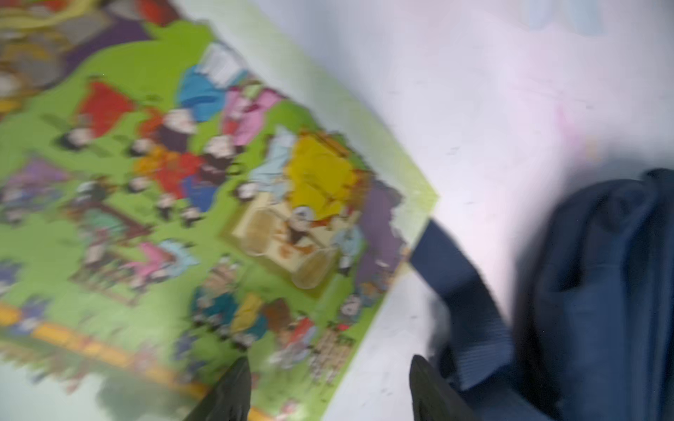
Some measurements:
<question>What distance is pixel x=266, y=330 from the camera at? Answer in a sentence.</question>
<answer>Its depth is about 9.1 centimeters.</answer>
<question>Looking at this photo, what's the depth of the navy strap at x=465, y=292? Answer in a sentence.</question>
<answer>The depth is 12.4 centimeters.</answer>
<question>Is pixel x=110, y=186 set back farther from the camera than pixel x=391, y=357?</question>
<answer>no</answer>
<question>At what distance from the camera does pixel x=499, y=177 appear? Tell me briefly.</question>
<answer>14.8 centimeters, roughly.</answer>
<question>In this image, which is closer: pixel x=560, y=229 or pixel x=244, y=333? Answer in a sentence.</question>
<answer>Pixel x=244, y=333 sits closer.</answer>
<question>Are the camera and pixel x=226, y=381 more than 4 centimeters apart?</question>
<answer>yes</answer>
